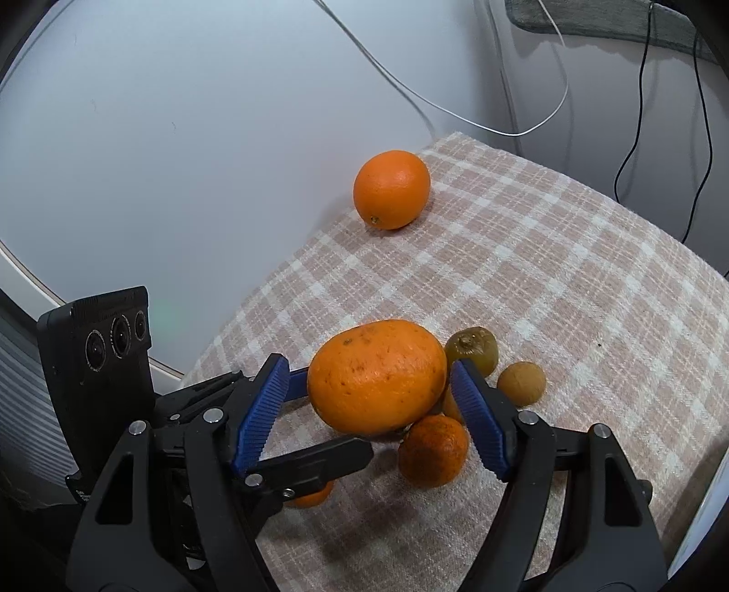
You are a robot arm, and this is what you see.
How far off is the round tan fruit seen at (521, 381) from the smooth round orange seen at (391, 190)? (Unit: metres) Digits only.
0.166
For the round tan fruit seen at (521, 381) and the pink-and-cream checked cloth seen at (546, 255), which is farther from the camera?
pink-and-cream checked cloth
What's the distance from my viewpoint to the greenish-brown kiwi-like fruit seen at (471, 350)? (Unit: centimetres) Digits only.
13.9
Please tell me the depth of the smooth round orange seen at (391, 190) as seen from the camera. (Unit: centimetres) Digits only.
21.3
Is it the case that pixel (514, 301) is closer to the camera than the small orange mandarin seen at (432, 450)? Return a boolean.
False
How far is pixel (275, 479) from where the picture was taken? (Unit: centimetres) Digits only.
8.3
